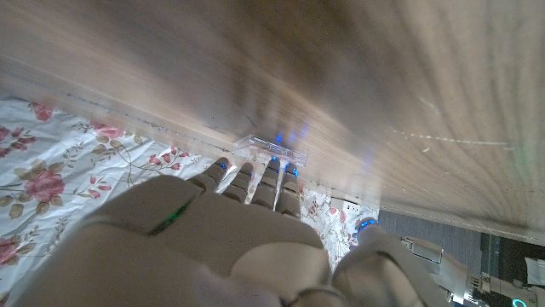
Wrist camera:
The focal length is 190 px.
Prompt: Let me know the depth of the surface at [420, 166]. A rough figure will do.
Response: About 15 centimetres.

Prompt: nearer the camera? the surface at [341, 42] or the surface at [501, 246]
Response: The surface at [341, 42].

Prompt: How far is the surface at [93, 184] to the surface at [420, 166]? A rough figure will do.
Response: About 61 centimetres.

Prompt: What depth would a depth sensor at the camera report for the surface at [56, 226]? A rough figure will do.
Response: About 41 centimetres.

Prompt: Not the pixel distance, the real one: how far is the surface at [341, 42] from the surface at [501, 246]? A rough figure will do.
Response: About 198 centimetres.

Prompt: Would you say the surface at [93, 184] lies more than 70 centimetres from where the camera is? Return a boolean.
Response: False

Prompt: How far is the surface at [102, 101] from the surface at [56, 226]? A rough figure will do.
Response: About 38 centimetres.

Prompt: Find the depth of the surface at [102, 101]. A rough figure will do.
Response: About 22 centimetres.

